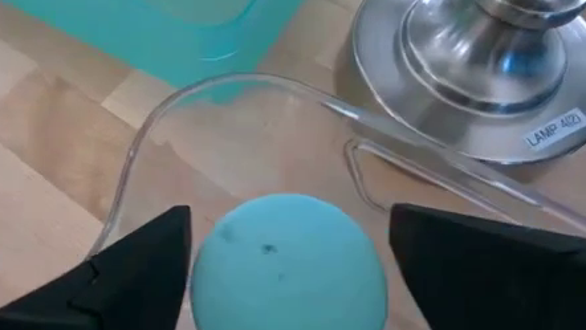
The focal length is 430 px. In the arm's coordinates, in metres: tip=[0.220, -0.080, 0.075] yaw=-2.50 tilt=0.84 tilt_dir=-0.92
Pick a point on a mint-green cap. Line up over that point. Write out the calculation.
Mint-green cap: at (288, 272)
Where the gripper would land: (297, 224)
Offset right in the image ≈ -0.003 m
Offset up in the image ≈ -0.014 m
Image right, in the arm's axes = (cos(yaw), sin(yaw)) = (cos(-2.50), sin(-2.50)) = (-0.801, -0.598)
Image up, in the arm's axes = (-sin(yaw), cos(yaw)) = (0.598, -0.801)
Move = offset right · image right + offset up · image up = -0.003 · (-0.801, -0.598) + (-0.014) · (0.598, -0.801) = (-0.006, 0.013) m
New position = tip + move = (0.220, -0.080) + (-0.006, 0.013) = (0.214, -0.067) m
Distance to move = √((-0.006)² + 0.013²) = 0.014 m
Already lined up (within 0.02 m)? 0.014 < 0.02, so yes
